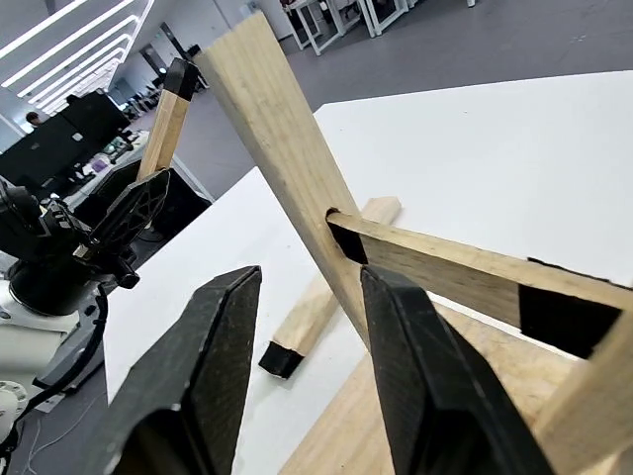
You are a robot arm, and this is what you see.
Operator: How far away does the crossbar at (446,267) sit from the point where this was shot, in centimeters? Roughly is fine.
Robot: 11 cm
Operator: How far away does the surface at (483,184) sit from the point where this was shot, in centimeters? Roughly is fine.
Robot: 33 cm
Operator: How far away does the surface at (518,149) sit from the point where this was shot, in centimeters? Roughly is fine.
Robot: 33 cm
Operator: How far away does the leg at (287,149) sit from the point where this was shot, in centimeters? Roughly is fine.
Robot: 15 cm
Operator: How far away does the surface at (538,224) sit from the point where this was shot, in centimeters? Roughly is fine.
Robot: 26 cm
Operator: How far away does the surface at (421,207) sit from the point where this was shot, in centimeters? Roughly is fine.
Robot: 35 cm
